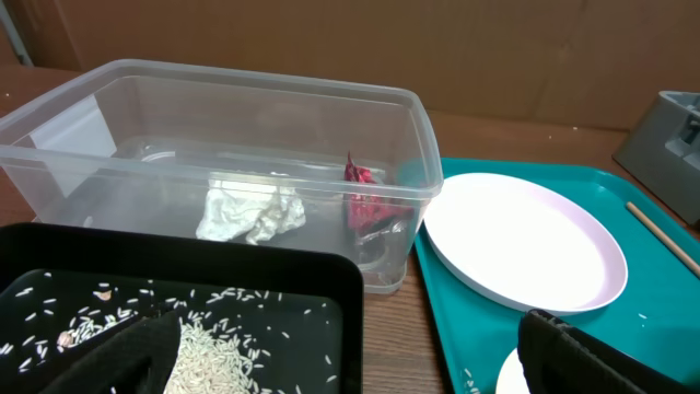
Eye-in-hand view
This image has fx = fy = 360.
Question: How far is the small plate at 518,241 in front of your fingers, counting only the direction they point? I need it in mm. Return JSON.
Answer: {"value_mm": 229}

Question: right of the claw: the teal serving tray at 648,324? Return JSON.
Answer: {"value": true}

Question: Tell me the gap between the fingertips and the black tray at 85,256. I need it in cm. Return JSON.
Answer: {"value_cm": 26.5}

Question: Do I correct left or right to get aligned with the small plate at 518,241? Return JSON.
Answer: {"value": "right"}

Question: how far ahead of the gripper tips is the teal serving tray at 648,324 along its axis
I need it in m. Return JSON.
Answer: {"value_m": 0.148}

